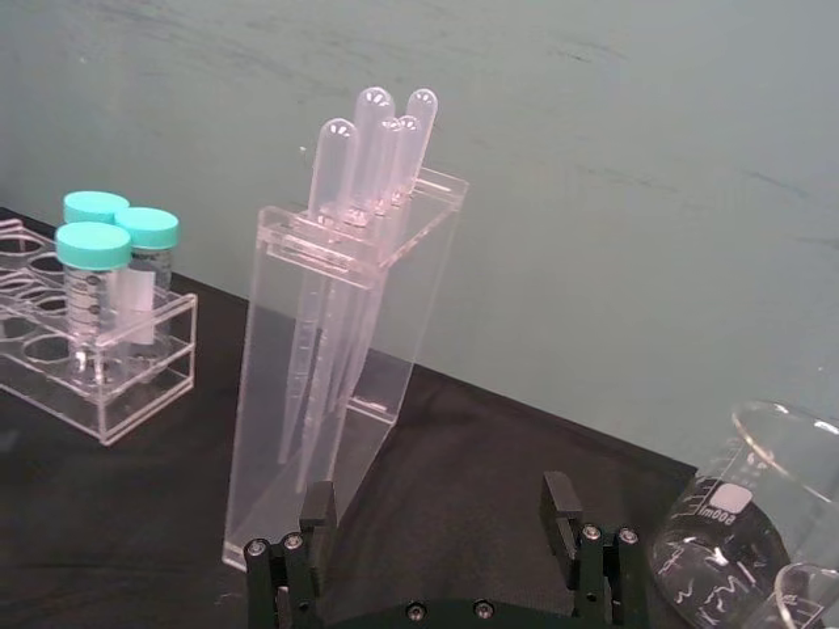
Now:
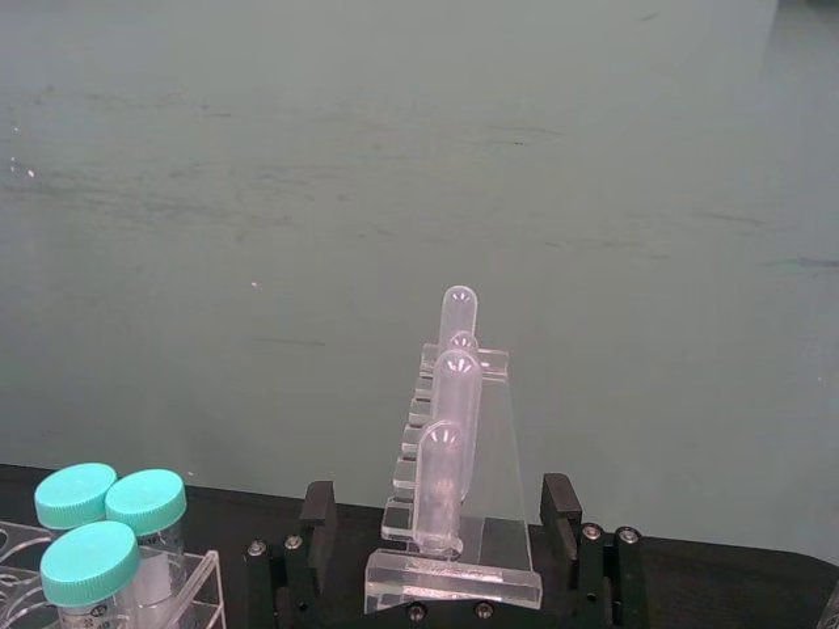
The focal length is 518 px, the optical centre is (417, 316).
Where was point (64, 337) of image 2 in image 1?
[128, 161]
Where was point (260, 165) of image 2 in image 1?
[330, 31]
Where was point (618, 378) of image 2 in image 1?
[619, 320]
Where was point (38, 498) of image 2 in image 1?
[66, 201]
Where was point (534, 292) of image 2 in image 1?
[559, 216]
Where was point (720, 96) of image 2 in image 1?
[801, 48]
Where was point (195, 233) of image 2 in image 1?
[259, 87]
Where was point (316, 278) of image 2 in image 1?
hidden
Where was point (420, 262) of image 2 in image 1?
[458, 161]
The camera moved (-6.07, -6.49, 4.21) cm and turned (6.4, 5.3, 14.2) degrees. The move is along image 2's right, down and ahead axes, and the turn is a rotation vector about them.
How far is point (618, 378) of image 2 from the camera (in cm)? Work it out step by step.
Same point in image 1: (619, 320)
Lens distortion: small
Without the rotation = (619, 320) rotated by (-6.4, -5.3, -14.2) degrees = (568, 334)
Disparity in x = 568 - 618 = -50 px
Pixels from centre = 568 - 417 = 151 px
Depth = (focal length × move right - pixels from centre × move ahead) / disparity = (518 × (-6.07) - 151 × 4.21) / (-50) = (-3144.26 - 635.71) / (-50) = -3779.97 / (-50) = 75.6 cm
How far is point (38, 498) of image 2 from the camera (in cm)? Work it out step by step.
Same point in image 1: (66, 201)
Lens distortion: small
Without the rotation = (66, 201) rotated by (-6.4, -5.3, -14.2) degrees = (-17, 354)
Disparity in y = 354 - 498 = -144 px
Pixels from centre = 354 - 316 = 38 px
Depth = (focal length × move down - pixels from centre × move ahead) / disparity = (518 × (-6.49) - 38 × 4.21) / (-144) = (-3361.82 - 159.98) / (-144) = -3521.8 / (-144) = 24.5 cm
